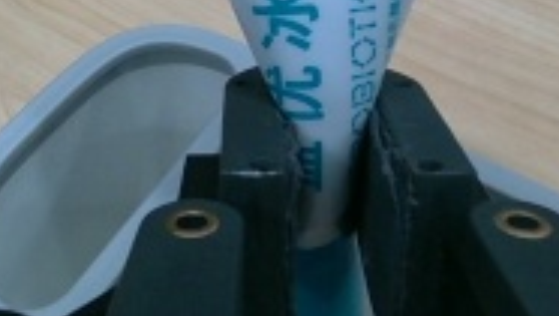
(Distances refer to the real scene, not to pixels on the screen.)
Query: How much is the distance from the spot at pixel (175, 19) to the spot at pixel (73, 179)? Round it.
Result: 16 centimeters.
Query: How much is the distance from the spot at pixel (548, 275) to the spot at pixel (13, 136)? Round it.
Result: 11 centimeters.
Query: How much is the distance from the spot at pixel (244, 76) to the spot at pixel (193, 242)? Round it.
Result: 4 centimeters.
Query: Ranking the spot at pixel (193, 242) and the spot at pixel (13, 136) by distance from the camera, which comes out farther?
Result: The spot at pixel (13, 136).
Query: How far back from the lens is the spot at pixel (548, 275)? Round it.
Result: 6 centimeters.
